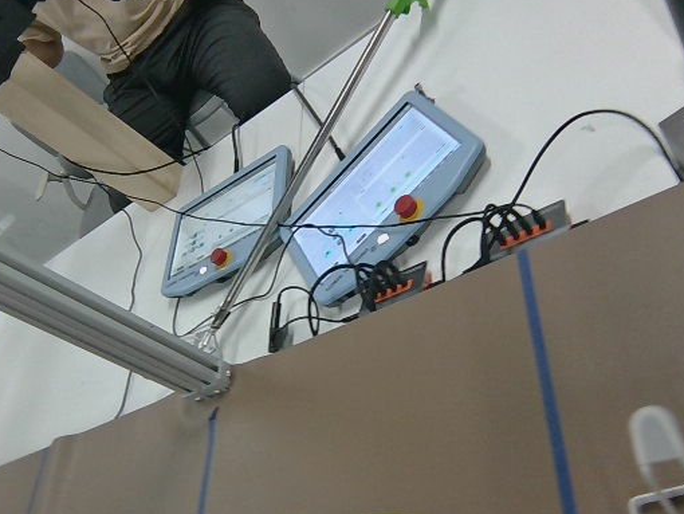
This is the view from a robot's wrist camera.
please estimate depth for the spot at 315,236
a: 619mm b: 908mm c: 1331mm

b

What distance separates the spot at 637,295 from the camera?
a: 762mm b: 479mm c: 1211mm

b

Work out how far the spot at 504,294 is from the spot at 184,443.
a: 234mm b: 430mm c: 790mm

b

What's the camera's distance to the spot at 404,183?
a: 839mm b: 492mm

a

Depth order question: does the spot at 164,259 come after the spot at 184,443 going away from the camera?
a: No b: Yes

b

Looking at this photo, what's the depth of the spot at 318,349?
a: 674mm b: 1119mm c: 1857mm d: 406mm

a

